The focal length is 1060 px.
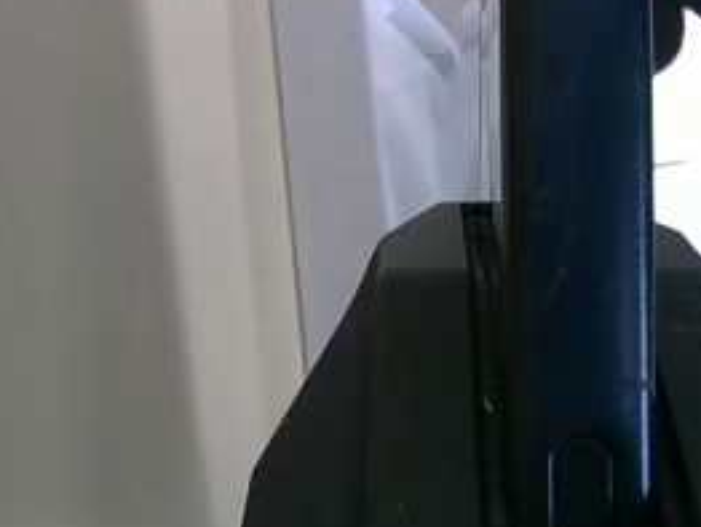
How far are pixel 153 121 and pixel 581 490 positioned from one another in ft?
0.45

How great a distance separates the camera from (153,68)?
188 millimetres

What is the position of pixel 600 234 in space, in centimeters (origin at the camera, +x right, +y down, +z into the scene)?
(1.5, -0.2, 6.2)

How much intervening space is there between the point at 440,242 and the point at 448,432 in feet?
0.07

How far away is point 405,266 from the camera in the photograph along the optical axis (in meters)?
0.08

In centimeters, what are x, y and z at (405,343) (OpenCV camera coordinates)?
(0.4, 0.5, 7.2)

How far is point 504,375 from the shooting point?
0.07 metres

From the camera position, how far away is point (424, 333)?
73mm

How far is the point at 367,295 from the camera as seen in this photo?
78 millimetres

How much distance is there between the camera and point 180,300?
0.609 feet

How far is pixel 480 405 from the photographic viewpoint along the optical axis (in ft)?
0.22

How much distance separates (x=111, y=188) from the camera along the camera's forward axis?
16.9 centimetres

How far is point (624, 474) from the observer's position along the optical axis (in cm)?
6.2

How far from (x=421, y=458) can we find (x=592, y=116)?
2.3cm

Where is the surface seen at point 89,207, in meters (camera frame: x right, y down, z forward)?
(-0.039, -0.009, 0.163)

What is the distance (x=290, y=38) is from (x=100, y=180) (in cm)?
8.6
